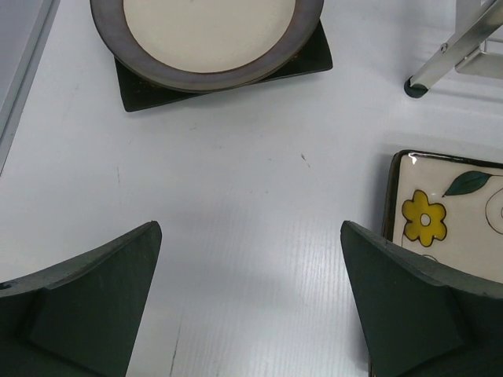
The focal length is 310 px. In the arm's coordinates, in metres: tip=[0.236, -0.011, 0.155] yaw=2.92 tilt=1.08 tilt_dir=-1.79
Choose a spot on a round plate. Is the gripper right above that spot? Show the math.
Round plate: at (108, 16)
Where the gripper would land: (254, 240)
Offset right in the image ≈ -0.137 m
Offset up in the image ≈ 0.210 m
Image right, in the arm's axes = (cos(yaw), sin(yaw)) = (cos(2.92), sin(2.92)) = (-0.976, 0.220)
Image up, in the arm's axes = (-sin(yaw), cos(yaw)) = (-0.220, -0.976)
Move = offset right × image right + offset up × image up = -0.137 × (-0.976, 0.220) + 0.210 × (-0.220, -0.976) = (0.088, -0.235) m
Goal = tip + move = (0.236, -0.011) + (0.088, -0.235) = (0.324, -0.246) m
Length of the move = √(0.088² + (-0.235)²) = 0.251 m
Lined up (within 0.02 m)? 0.251 ≥ 0.02, so no
